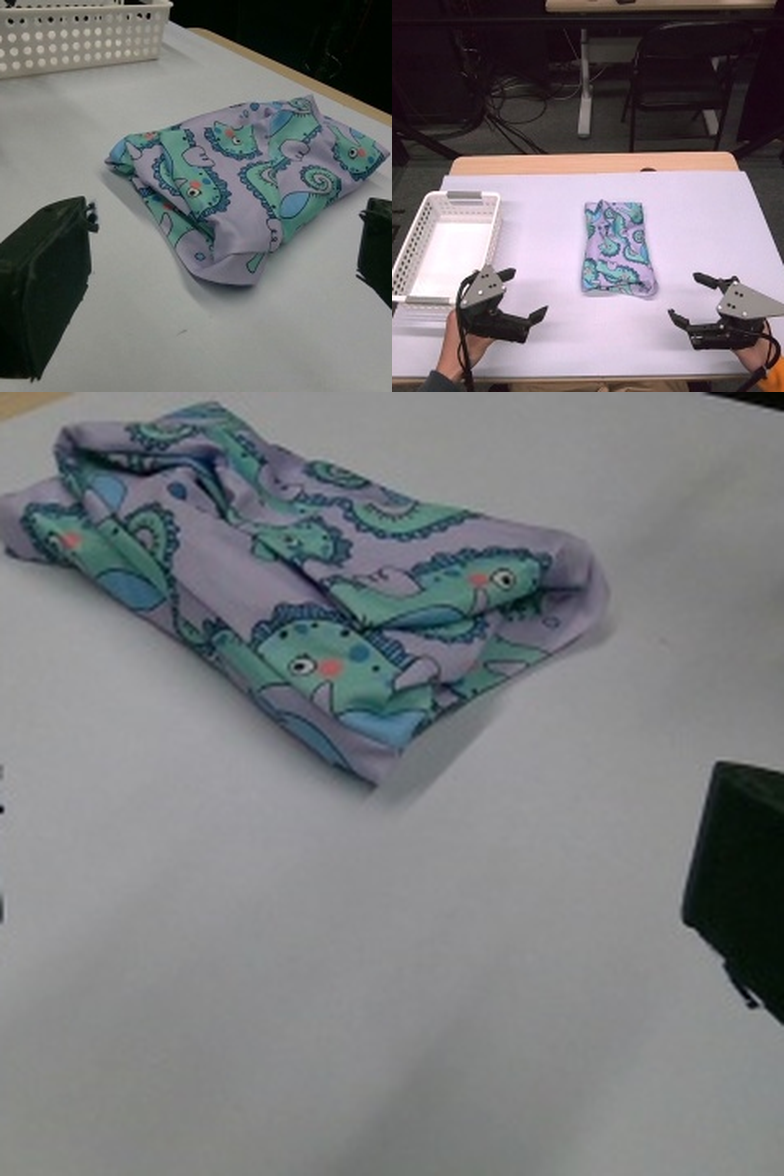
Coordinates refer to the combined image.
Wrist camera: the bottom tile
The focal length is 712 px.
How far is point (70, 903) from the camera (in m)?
0.20
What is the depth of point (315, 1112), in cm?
16.8
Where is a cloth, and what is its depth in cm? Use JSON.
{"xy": [301, 573], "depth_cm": 25.8}
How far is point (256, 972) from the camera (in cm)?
19.1
